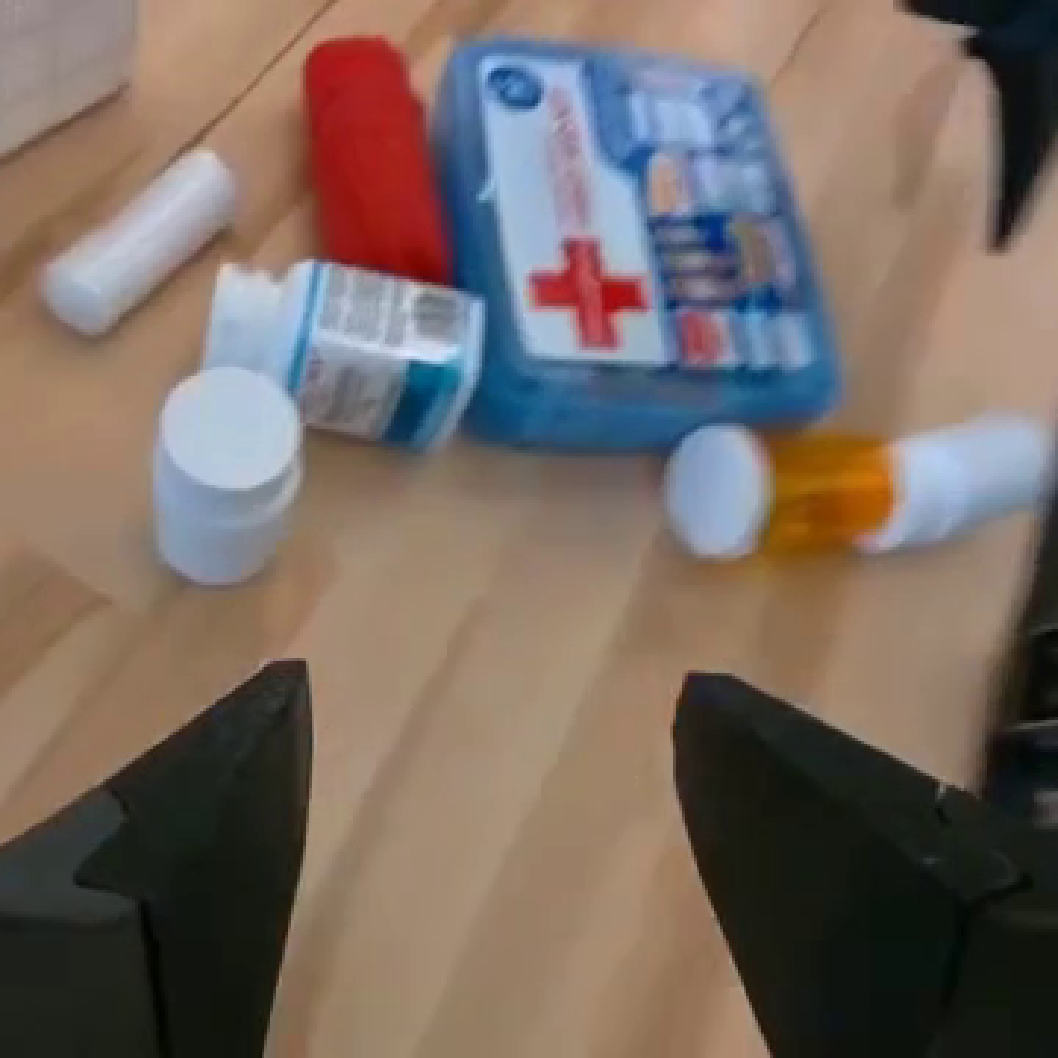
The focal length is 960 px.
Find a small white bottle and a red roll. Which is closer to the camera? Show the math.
Small white bottle: pixel (362, 339), depth ≈ 30.1 cm
Red roll: pixel (371, 157), depth ≈ 35.2 cm
Compare the depths: 30.1 < 35.2
Closer: small white bottle
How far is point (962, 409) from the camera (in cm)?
45.1
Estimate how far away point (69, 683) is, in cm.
29.3
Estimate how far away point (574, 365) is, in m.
0.327
